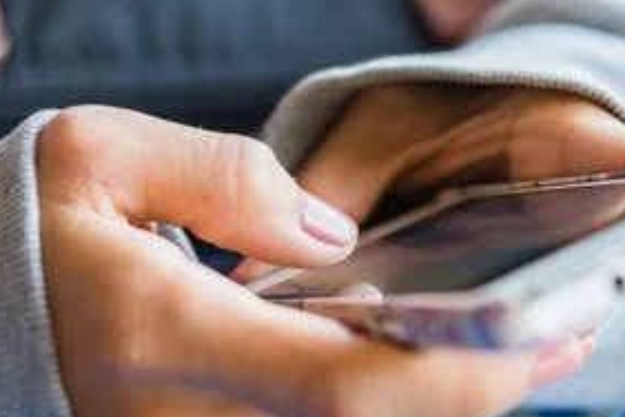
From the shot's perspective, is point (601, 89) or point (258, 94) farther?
point (258, 94)

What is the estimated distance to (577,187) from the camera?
0.28 m

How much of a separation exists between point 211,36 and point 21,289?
23cm

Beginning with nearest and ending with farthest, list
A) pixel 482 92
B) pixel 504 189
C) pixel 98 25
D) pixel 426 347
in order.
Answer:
pixel 426 347 < pixel 504 189 < pixel 482 92 < pixel 98 25

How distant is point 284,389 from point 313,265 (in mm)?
60

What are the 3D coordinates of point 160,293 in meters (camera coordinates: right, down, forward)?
(-0.03, 0.02, 0.25)

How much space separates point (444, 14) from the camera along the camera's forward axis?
532 millimetres

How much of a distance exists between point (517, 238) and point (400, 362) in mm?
56

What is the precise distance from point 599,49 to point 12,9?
0.23 meters

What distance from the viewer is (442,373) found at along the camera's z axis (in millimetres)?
224

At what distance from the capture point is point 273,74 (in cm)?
47

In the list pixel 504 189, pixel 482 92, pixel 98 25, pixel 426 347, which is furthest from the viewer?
pixel 98 25

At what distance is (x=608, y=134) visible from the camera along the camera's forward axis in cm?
32

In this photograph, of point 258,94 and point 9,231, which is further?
point 258,94

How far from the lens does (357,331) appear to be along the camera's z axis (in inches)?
9.2

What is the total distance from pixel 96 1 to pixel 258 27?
0.07 meters

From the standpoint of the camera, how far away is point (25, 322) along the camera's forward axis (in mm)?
262

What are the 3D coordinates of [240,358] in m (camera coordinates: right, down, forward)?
(-0.02, 0.03, 0.24)

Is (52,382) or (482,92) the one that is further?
(482,92)

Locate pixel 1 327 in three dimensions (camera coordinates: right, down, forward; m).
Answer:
(-0.07, 0.03, 0.27)

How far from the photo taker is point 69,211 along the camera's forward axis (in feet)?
0.88

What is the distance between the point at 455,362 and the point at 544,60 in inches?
7.4

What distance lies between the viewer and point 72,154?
0.28 meters
